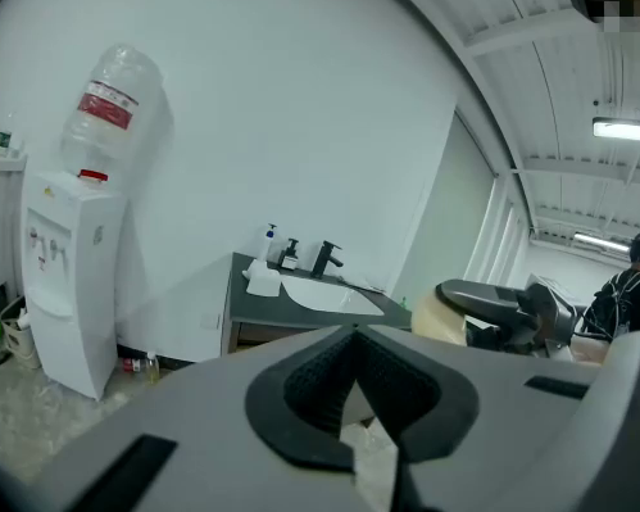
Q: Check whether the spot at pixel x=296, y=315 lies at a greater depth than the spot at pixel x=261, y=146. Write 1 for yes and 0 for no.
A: 0
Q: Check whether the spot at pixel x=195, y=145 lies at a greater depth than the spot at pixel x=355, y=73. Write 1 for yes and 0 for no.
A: 0
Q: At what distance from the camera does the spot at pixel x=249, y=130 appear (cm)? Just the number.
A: 72.1
